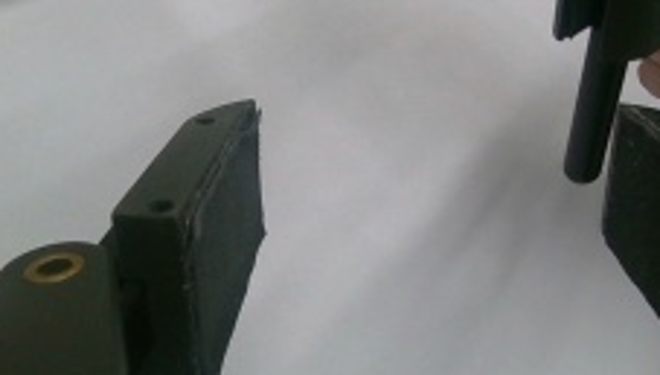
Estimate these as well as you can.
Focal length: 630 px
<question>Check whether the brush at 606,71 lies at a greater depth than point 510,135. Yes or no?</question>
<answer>no</answer>
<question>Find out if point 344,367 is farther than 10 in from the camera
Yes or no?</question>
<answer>no</answer>
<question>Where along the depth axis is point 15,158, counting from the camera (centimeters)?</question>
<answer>17.8 cm</answer>
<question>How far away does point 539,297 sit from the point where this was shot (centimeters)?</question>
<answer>26.2 cm</answer>
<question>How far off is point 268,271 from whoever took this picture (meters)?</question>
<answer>0.201 m</answer>
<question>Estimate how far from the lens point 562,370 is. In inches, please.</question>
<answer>9.7 in</answer>
